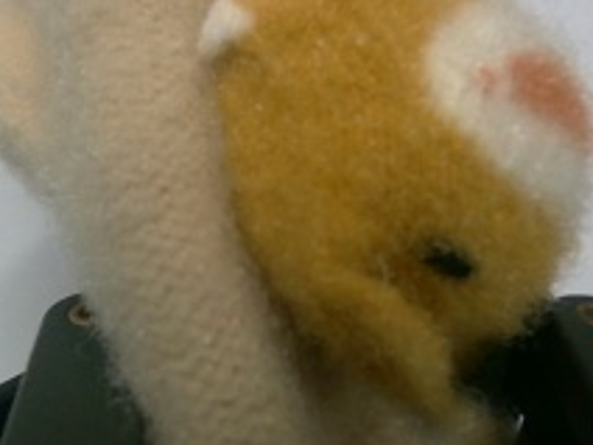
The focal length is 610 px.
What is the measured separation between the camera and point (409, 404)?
7.1 cm

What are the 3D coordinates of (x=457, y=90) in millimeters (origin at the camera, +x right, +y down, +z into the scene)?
(17, -14, 65)

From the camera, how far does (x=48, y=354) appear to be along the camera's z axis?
7.3 centimetres

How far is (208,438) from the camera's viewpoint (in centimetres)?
6.2

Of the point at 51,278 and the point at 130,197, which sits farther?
the point at 51,278

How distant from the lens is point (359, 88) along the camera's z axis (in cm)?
6.6

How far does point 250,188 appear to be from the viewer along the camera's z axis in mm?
69

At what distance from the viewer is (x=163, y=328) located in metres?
0.065

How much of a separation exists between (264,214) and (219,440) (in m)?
0.025

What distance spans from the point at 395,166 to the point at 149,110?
29mm

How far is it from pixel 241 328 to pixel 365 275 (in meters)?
0.015

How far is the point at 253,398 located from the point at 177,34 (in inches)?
1.70

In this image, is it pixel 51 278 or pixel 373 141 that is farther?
pixel 51 278

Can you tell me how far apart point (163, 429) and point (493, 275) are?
40mm

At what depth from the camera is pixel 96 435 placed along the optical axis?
0.198 feet

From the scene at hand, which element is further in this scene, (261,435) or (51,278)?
(51,278)

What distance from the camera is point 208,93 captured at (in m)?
0.072

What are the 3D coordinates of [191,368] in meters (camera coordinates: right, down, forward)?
(-0.011, 0.015, 0.064)

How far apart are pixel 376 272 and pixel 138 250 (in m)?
0.026

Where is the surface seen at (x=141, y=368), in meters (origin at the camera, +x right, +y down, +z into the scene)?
(-0.017, 0.016, 0.065)

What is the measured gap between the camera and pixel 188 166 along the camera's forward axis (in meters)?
0.069
